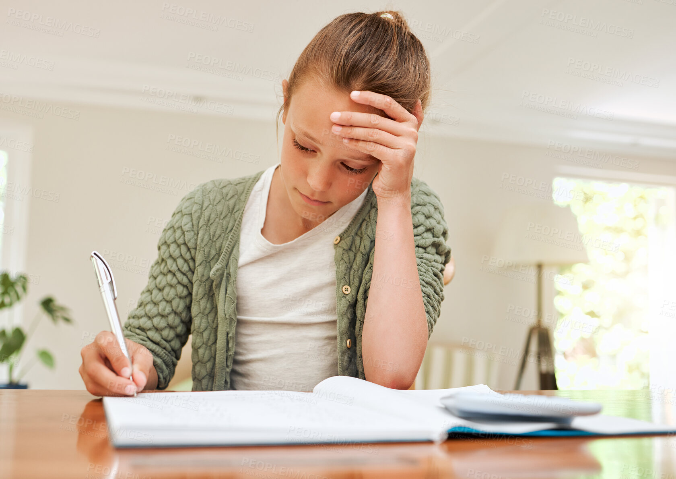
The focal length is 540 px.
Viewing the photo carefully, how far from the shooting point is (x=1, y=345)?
2.99 m

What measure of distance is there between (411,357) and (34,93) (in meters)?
3.67

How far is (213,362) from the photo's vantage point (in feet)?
3.29

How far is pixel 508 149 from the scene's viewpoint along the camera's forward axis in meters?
4.21

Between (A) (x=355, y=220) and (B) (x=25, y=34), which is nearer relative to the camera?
(A) (x=355, y=220)

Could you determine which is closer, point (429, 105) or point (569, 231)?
point (429, 105)

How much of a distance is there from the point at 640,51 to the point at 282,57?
214cm

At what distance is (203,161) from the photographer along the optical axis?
3.82 m

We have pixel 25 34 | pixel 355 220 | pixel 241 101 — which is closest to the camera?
pixel 355 220

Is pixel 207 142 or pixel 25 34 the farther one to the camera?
pixel 207 142

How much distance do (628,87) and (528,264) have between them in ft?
4.58

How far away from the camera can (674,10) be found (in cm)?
271

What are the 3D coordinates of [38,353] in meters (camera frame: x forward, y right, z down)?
(3.26, -1.83, 0.70)

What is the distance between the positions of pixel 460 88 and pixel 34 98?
290 centimetres

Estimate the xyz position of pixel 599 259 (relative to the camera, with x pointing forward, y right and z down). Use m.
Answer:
(4.23, 2.07, 0.16)

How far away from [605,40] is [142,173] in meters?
3.00

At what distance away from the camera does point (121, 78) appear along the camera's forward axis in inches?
140

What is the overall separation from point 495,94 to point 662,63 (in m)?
1.02

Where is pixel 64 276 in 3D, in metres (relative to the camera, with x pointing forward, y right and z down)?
(3.57, -1.82, 0.24)

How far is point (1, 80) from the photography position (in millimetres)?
3477

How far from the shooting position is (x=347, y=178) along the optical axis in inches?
35.7

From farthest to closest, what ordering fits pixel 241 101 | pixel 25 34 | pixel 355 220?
pixel 241 101, pixel 25 34, pixel 355 220

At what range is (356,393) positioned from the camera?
578 millimetres
